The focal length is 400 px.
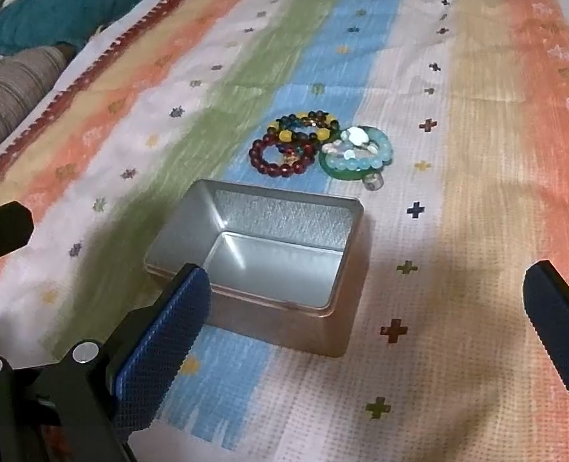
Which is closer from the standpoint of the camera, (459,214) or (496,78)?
(459,214)

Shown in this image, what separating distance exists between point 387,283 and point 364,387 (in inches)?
3.40

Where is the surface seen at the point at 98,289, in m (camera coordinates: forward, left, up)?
(0.348, 0.180, -0.061)

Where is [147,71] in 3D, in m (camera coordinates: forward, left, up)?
(0.611, 0.245, 0.255)

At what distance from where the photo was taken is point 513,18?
1.622 feet

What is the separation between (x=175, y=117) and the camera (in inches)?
19.93

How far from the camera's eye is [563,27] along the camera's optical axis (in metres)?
0.455

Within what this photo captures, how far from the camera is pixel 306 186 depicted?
1.257 feet

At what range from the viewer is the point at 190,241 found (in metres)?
0.321

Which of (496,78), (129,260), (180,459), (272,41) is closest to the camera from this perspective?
(180,459)

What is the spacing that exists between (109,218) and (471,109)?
0.414 m

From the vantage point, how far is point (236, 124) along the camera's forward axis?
0.465m

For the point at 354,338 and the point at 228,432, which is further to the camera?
the point at 354,338

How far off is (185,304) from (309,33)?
57.6 centimetres

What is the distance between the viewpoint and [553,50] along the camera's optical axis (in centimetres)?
42.5

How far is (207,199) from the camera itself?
13.03 inches

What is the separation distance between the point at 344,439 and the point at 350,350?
0.218ft

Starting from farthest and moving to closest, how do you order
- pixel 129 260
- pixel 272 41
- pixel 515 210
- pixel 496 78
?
pixel 272 41
pixel 496 78
pixel 129 260
pixel 515 210

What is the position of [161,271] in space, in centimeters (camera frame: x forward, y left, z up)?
(27.5, 8.9, -3.1)

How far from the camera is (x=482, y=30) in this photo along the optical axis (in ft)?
1.592

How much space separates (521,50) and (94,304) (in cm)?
60.7

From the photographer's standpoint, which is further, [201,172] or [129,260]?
[201,172]

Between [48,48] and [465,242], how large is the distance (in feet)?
2.773
